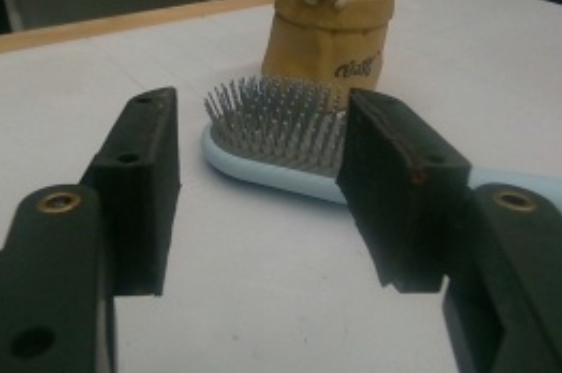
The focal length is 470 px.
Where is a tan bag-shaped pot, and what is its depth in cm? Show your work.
Location: (324, 48)
Edges: (272, 25), (381, 46)
Size in the image = sqrt((381 - 272)**2 + (46 - 25)**2) = 111 px
Actual size ~ 7.3 cm
Depth = focal length * actual size / size in the image = 470 * 7.3 / 111 = 30.9 cm
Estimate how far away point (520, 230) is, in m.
0.067
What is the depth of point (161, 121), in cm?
9.7
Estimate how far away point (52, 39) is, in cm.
45.1
